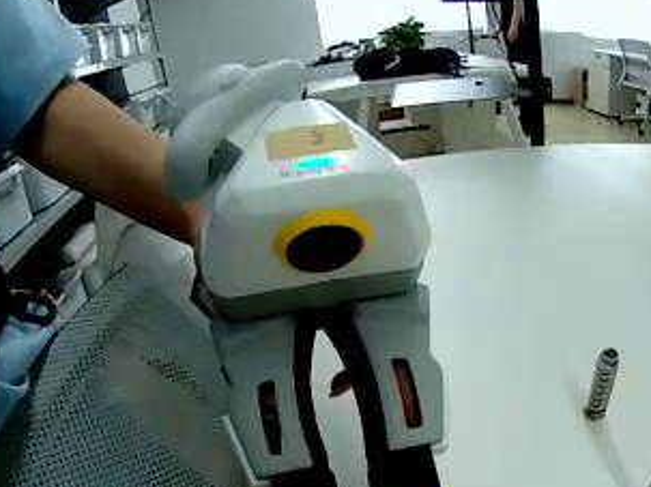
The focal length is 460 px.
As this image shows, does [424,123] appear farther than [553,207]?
Yes

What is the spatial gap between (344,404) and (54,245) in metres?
1.83

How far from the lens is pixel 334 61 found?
107.26 inches

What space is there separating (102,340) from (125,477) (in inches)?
3.38

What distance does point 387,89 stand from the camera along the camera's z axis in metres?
2.05

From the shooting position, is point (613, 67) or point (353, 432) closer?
point (353, 432)

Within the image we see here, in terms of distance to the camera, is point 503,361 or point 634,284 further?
point 634,284

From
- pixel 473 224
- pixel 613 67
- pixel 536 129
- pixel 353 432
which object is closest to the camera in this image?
pixel 353 432

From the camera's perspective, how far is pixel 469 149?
2850 mm

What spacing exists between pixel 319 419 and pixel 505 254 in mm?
280

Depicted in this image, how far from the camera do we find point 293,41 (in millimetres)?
4118

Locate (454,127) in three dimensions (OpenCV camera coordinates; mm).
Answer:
(795, -783, 2809)

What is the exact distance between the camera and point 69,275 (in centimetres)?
167.4

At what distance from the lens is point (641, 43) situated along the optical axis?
3099 mm

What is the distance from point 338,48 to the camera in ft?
12.12

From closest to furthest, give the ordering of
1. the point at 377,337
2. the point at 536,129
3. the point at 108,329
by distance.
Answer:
the point at 377,337 < the point at 108,329 < the point at 536,129

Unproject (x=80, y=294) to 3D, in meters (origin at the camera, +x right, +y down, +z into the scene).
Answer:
(-1.035, 0.151, 1.712)

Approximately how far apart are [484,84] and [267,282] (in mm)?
1044

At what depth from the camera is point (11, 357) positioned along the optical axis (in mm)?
192

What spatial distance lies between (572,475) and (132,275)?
0.32m

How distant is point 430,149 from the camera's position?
10.915 ft

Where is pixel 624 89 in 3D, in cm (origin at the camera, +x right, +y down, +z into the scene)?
(271.3, -170.4, 353.4)

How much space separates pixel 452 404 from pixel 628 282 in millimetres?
245
